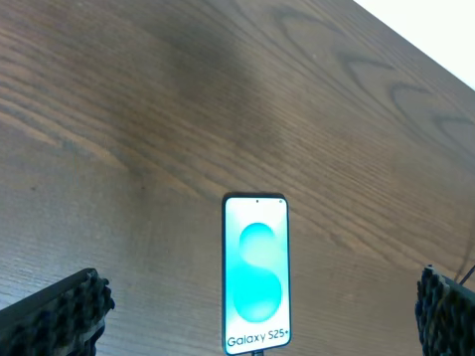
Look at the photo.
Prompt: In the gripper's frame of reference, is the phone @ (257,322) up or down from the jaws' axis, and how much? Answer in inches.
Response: 8.1 inches down.

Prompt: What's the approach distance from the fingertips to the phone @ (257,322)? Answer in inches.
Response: 6.3 inches.

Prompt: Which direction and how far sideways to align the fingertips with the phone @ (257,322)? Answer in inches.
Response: 0.3 inches left.

